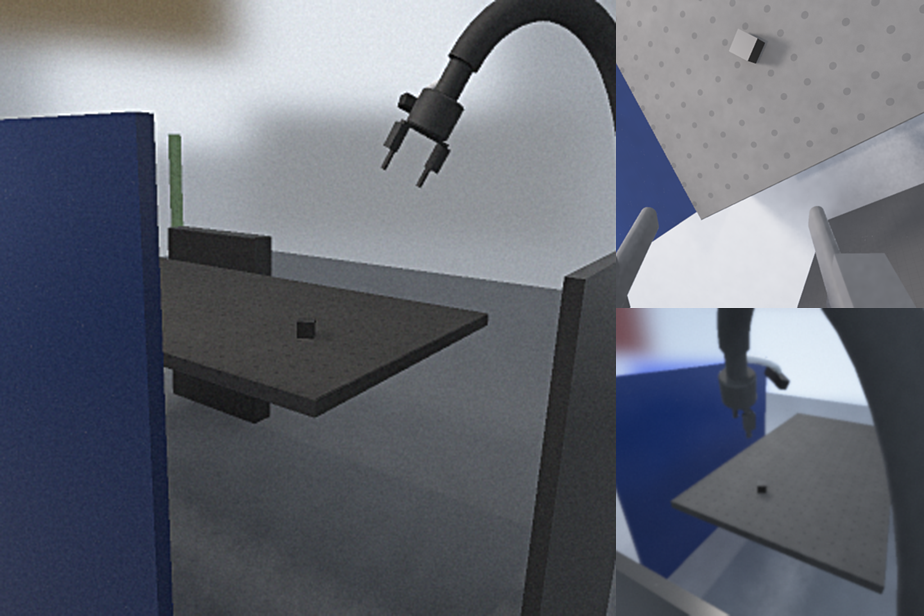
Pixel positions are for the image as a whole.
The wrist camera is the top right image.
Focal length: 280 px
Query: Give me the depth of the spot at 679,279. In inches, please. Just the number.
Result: 58.0
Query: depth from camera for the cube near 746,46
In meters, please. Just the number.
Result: 0.386
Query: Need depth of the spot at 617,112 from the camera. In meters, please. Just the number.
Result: 0.814
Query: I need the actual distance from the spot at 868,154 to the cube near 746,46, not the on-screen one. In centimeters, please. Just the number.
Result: 79.2
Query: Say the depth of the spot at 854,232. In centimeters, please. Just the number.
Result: 90.5
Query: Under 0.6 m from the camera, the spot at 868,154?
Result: No
